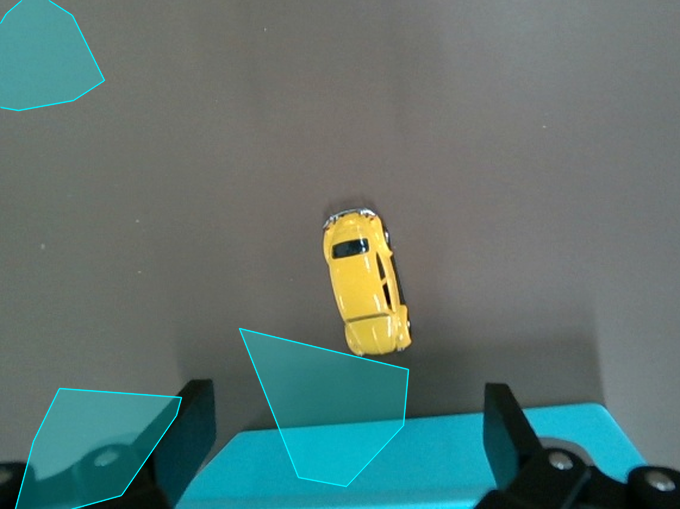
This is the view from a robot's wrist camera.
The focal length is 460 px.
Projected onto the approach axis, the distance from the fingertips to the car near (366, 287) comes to 15.1 cm.
